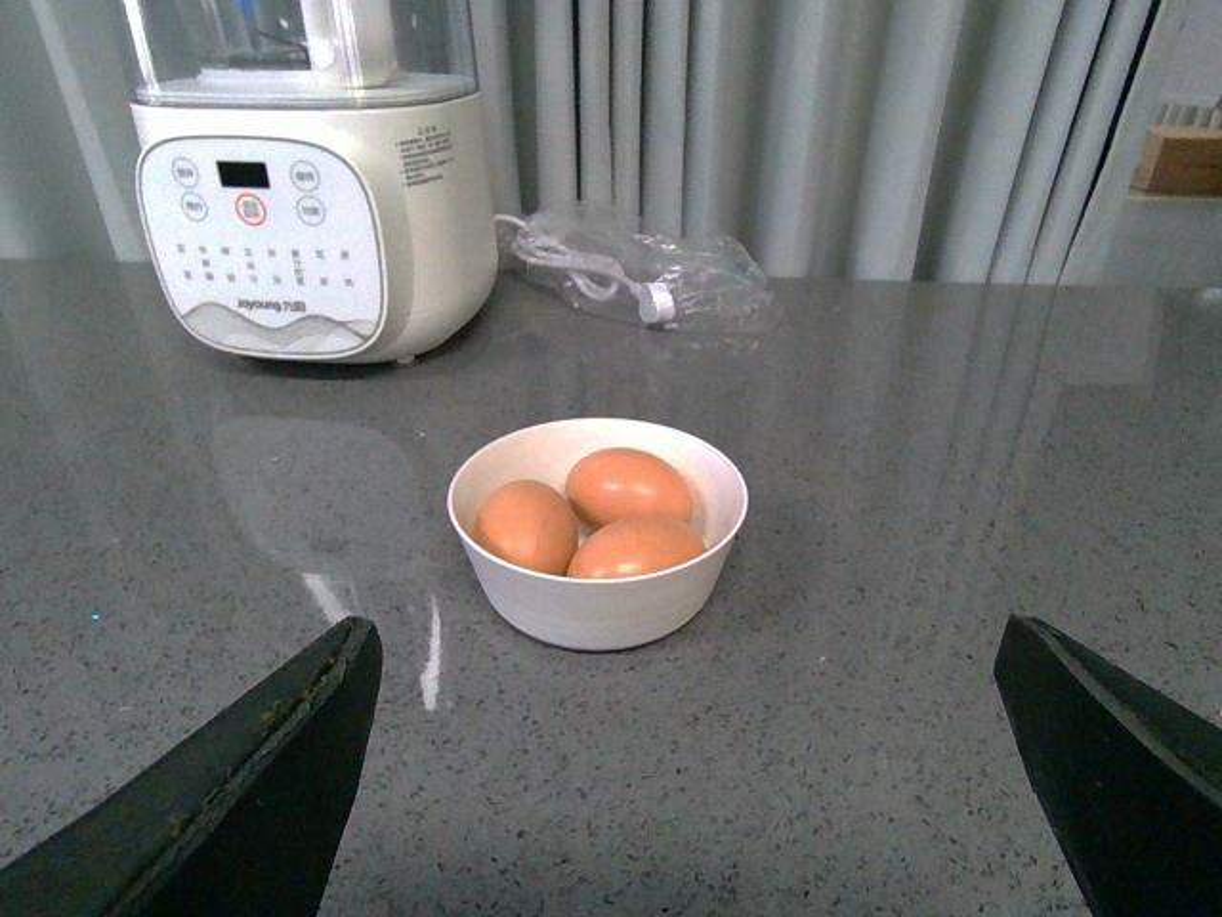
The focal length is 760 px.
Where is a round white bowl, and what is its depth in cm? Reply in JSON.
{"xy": [566, 612], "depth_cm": 26.9}
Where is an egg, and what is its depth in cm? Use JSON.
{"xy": [524, 524], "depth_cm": 29.2}
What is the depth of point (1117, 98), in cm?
62.3
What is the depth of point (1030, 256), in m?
0.70
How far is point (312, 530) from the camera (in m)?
0.36
